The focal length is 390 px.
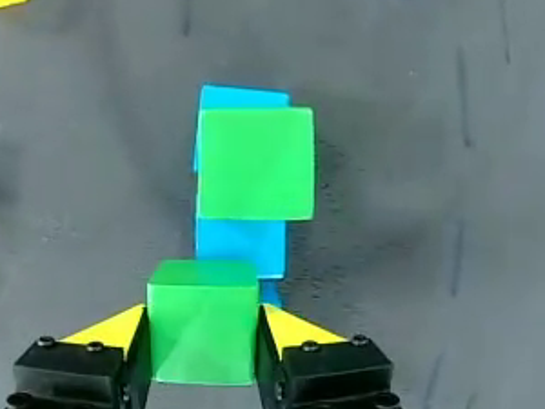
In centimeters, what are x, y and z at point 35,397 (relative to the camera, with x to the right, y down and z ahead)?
(-4.6, 4.1, 6.0)

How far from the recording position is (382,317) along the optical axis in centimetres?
16.3

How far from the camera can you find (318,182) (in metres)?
0.156

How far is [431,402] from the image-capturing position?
0.170 metres

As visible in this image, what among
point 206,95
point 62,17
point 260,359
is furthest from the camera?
point 62,17

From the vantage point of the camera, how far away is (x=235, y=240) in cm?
12.6

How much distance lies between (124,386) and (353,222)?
0.114 metres

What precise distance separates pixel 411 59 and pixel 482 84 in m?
0.040

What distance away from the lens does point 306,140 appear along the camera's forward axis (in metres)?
0.098

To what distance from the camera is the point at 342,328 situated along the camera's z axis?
0.532 ft

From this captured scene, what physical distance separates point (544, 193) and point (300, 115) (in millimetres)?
153

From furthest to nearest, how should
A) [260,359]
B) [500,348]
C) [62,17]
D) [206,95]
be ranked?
[500,348], [62,17], [206,95], [260,359]

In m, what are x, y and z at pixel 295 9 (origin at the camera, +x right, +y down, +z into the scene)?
(0.012, -0.083, 0.150)

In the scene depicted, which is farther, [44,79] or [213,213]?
[44,79]

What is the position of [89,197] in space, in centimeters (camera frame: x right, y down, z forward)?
(-7.7, -0.2, 15.1)

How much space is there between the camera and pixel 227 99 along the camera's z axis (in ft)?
0.401

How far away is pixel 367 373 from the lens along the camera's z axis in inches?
2.80

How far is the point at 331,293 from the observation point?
0.161 metres

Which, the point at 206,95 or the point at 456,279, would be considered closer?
the point at 206,95

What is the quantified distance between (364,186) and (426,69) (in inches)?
2.37

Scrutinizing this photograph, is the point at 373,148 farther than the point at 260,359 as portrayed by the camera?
Yes

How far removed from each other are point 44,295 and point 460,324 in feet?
0.650
